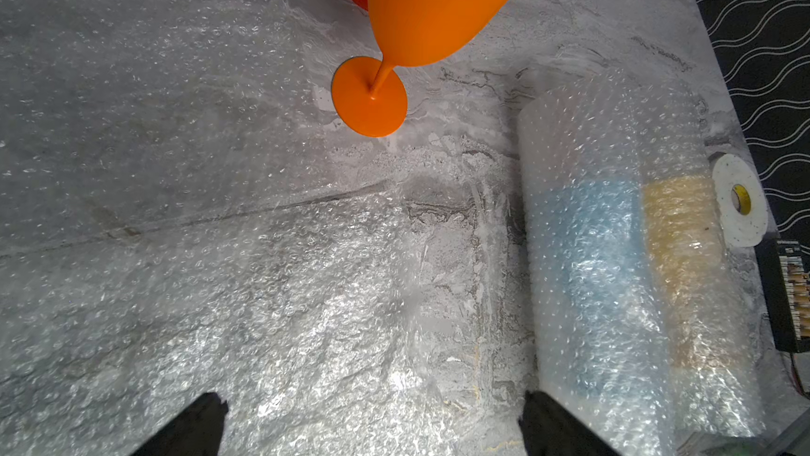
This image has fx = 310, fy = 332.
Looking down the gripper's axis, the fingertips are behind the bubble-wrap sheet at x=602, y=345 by 12 cm.
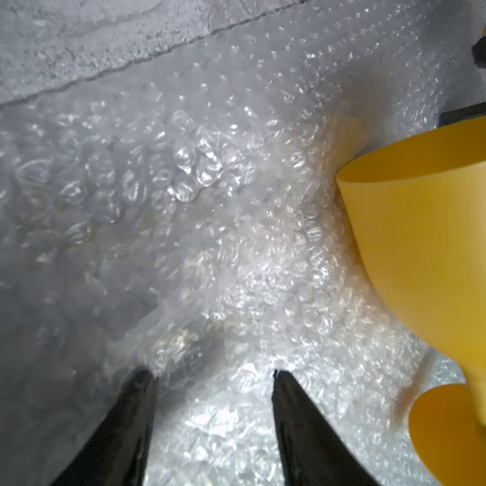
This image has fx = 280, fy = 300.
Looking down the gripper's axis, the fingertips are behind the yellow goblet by 3 cm.
